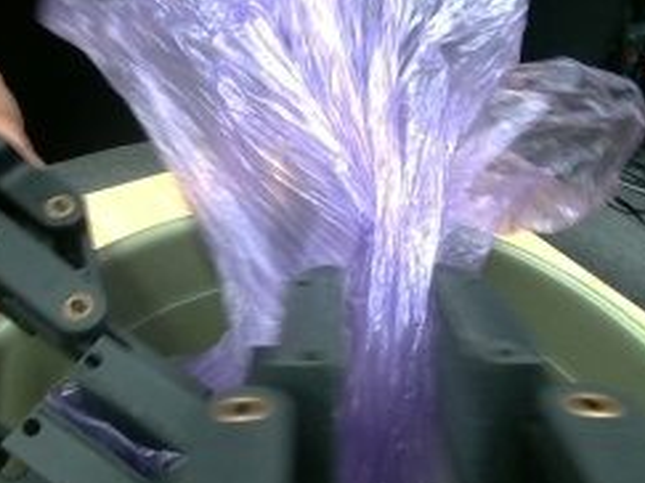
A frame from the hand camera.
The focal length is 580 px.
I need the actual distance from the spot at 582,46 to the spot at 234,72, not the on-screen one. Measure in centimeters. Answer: 153.8 centimetres
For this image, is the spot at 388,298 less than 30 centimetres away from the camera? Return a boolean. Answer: True
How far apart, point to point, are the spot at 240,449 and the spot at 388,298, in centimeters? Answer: 6.0 centimetres
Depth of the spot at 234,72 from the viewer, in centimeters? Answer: 14.7 centimetres
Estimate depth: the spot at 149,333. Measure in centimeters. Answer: 19.8 centimetres
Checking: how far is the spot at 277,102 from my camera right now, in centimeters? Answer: 14.4 centimetres
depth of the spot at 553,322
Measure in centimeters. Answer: 19.5 centimetres
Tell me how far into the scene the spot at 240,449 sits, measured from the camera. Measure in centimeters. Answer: 6.1 centimetres
